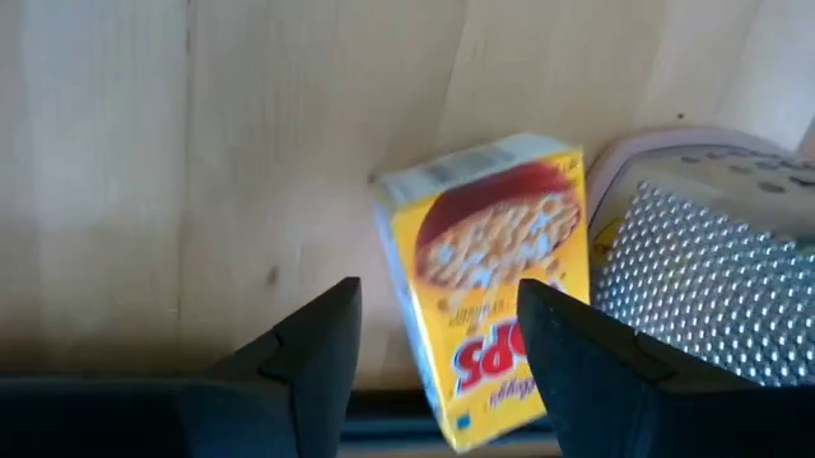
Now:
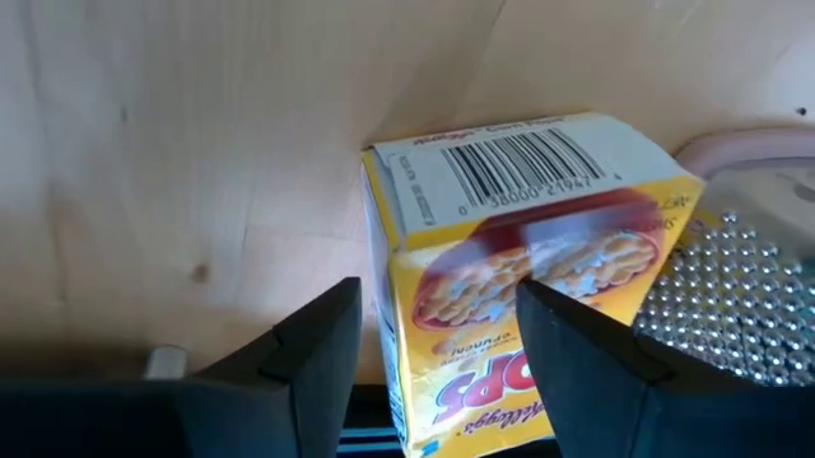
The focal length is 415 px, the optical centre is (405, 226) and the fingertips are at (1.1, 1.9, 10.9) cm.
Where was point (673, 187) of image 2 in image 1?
[564, 156]
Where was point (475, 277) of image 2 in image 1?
[457, 243]
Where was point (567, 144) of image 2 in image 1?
[498, 150]
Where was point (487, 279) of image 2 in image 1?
[467, 245]
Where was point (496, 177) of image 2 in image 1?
[450, 172]
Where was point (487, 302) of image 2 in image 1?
[473, 266]
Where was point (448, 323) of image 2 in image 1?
[447, 283]
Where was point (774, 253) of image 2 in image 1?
[691, 208]
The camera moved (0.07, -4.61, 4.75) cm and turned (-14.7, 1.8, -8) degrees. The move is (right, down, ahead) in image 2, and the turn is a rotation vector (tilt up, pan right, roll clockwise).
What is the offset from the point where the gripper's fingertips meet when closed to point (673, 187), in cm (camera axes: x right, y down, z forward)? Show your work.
Match in image 1: (564, 156)
Lens distortion: small
Without the rotation = (564, 156) rotated by (14.7, -1.8, 8) degrees = (577, 65)
Shift in y = 65 - 187 = -122 px
Pixels from centre = 65 - 226 = -161 px
Depth = (focal length * move down - pixels from centre * move ahead) / shift = (415 * (-4.61) - (-161) * 4.75) / (-122) = (-1913.15 - (-764.75)) / (-122) = -1148.4 / (-122) = 9.4 cm
Right of the camera = (x - centre x) * depth / focal length = (673 - 405) * 9.4 / 415 = 6.1 cm
Down from the camera = (y - centre y) * depth / focal length = (187 - 226) * 9.4 / 415 = -0.9 cm
From the fingertips = (right, down, depth) - fingertips = (6.1, -0.9, 9.4) - (1.1, 1.9, 10.9) = (5.0, -2.8, -1.5) cm
Between the fingers? no
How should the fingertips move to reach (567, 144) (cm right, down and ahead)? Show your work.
Match in image 1: (498, 150)
Lens distortion: small
Without the rotation = (498, 150) rotated by (14.7, -1.8, 8) degrees = (509, 48)
Shift in y = 48 - 144 = -96 px
Pixels from centre = 48 - 226 = -178 px
Depth = (focal length * move down - pixels from centre * move ahead) / shift = (415 * (-4.61) - (-178) * 4.75) / (-96) = (-1913.15 - (-845.5)) / (-96) = -1067.65 / (-96) = 11.1 cm
Right of the camera = (x - centre x) * depth / focal length = (567 - 405) * 11.1 / 415 = 4.3 cm
Down from the camera = (y - centre y) * depth / focal length = (144 - 226) * 11.1 / 415 = -2.2 cm
From the fingertips = (right, down, depth) - fingertips = (4.3, -2.2, 11.1) - (1.1, 1.9, 10.9) = (3.2, -4.1, 0.2) cm
Between the fingers? no
